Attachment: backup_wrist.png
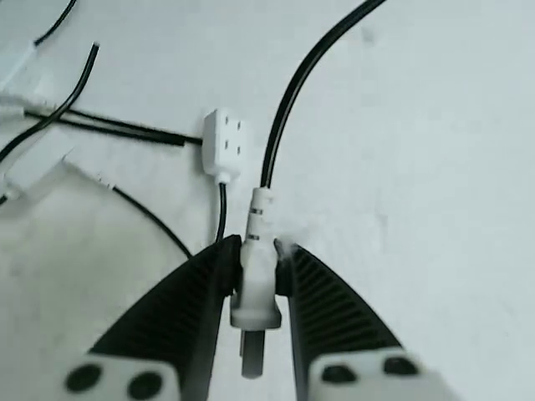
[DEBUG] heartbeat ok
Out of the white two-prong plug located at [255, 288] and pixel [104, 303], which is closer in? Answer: the white two-prong plug located at [255, 288]
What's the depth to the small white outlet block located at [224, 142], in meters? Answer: about 0.274 m
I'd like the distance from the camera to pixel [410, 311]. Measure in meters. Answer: about 0.265 m
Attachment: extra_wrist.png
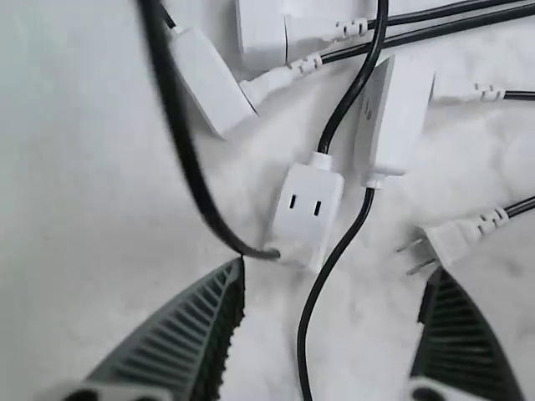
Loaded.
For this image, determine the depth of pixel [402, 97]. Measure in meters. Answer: about 0.158 m
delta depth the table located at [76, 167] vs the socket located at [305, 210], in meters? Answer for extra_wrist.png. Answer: about 0.035 m
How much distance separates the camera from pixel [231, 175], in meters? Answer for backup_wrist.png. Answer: about 0.283 m
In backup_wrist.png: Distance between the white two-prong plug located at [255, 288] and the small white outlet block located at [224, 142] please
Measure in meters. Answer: about 0.171 m
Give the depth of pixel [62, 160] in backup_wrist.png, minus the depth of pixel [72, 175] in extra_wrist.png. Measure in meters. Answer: 0.061 m
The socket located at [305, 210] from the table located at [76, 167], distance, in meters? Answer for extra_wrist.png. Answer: about 0.130 m
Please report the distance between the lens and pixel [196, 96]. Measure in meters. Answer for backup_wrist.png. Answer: about 0.323 m
